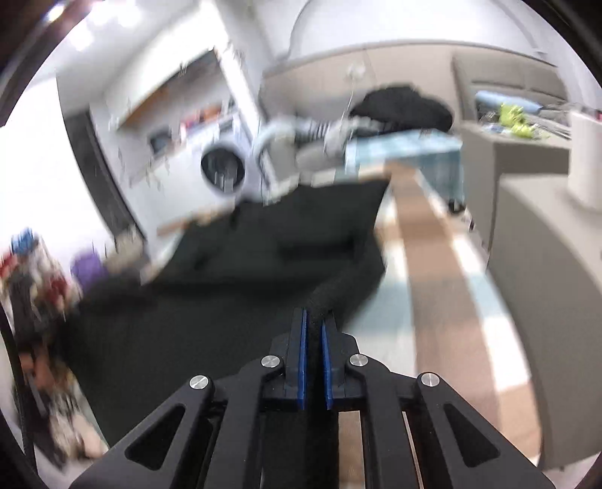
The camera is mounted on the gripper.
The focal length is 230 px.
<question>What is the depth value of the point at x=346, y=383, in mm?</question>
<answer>72</answer>
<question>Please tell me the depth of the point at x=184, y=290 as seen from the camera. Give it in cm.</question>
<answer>30.9</answer>
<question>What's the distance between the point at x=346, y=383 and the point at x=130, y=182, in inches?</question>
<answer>161.3</answer>
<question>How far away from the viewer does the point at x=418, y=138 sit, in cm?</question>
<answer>124.0</answer>
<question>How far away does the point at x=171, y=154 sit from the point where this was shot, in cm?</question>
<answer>225.5</answer>
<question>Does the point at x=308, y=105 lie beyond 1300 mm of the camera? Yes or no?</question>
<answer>Yes.</answer>
